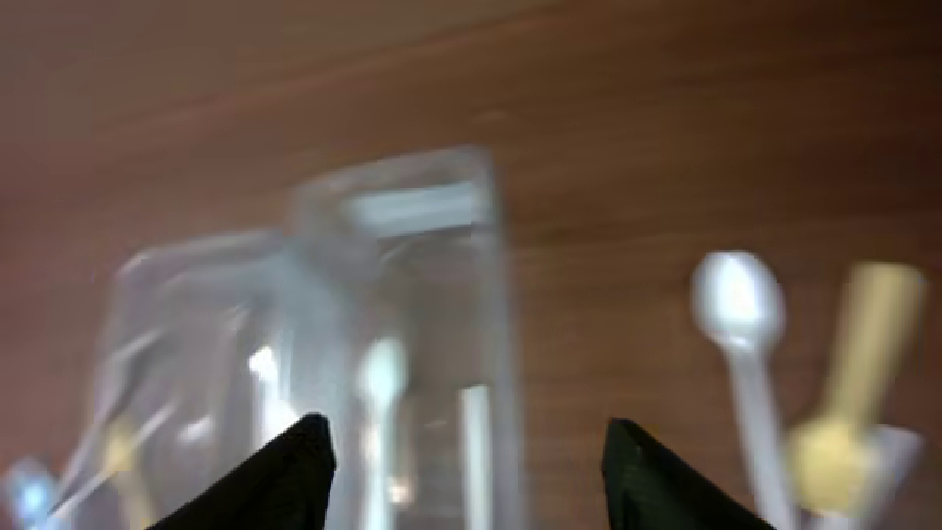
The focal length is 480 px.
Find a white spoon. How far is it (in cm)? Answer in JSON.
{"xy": [738, 306], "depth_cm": 30.9}
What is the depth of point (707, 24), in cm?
39.8
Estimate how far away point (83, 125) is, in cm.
56.2
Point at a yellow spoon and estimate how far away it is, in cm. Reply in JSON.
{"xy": [861, 331], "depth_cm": 29.2}
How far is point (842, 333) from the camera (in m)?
0.299
